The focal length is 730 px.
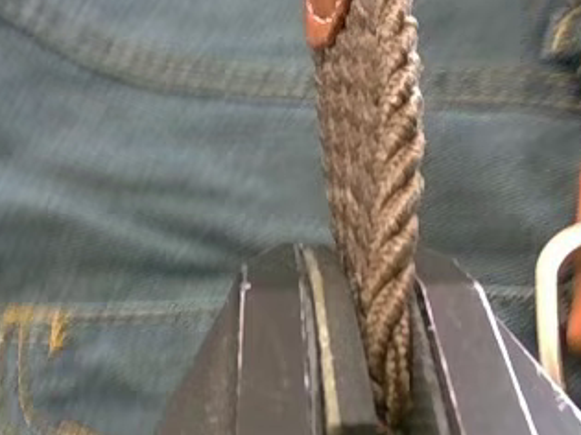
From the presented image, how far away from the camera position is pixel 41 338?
0.16 meters

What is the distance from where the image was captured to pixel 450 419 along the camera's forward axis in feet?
0.20

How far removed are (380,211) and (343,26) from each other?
1.01 inches

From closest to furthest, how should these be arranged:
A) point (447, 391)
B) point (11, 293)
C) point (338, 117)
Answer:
point (447, 391)
point (338, 117)
point (11, 293)

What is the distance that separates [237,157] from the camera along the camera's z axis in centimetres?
18.3

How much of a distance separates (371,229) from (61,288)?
118 mm

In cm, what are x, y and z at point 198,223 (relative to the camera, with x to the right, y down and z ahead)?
(-2.2, 0.2, 17.5)

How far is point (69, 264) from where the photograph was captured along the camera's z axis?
172mm

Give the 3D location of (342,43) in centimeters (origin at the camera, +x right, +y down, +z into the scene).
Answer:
(0.6, -2.0, 8.4)

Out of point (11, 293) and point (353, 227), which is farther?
point (11, 293)

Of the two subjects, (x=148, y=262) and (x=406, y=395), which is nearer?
(x=406, y=395)

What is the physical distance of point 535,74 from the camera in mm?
174

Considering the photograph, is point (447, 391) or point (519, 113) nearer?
point (447, 391)

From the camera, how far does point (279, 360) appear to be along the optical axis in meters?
0.06

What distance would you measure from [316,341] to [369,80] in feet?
0.09

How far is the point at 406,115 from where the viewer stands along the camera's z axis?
69 millimetres

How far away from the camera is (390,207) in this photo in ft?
0.22

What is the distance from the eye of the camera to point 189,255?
171 mm

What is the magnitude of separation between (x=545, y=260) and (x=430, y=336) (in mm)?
78

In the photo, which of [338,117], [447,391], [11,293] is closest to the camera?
[447,391]

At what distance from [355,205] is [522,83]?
0.11m

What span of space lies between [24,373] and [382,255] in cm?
12.0

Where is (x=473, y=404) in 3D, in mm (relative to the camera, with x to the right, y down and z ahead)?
(15, 16, 61)
